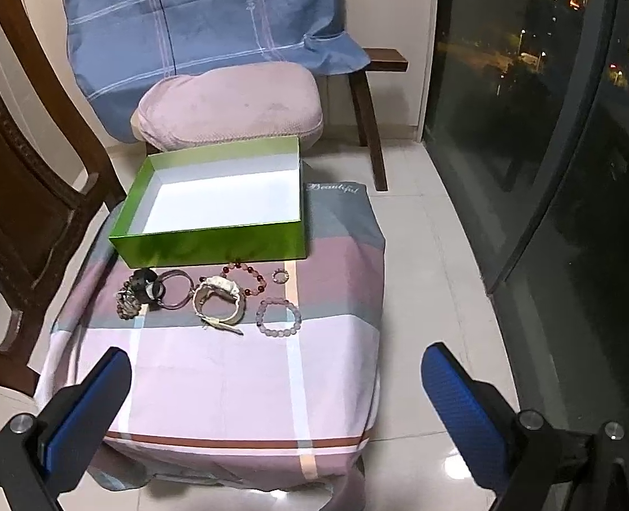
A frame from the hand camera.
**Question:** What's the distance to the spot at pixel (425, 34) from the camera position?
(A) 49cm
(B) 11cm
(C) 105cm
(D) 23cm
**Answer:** (C)

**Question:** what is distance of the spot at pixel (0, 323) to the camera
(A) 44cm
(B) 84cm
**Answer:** (B)

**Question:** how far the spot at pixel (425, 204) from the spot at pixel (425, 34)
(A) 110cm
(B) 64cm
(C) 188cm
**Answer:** (B)

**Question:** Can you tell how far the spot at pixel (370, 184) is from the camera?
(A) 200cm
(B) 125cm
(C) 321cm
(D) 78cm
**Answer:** (B)

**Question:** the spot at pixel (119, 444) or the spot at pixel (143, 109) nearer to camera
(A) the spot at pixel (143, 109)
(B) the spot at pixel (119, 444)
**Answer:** (B)

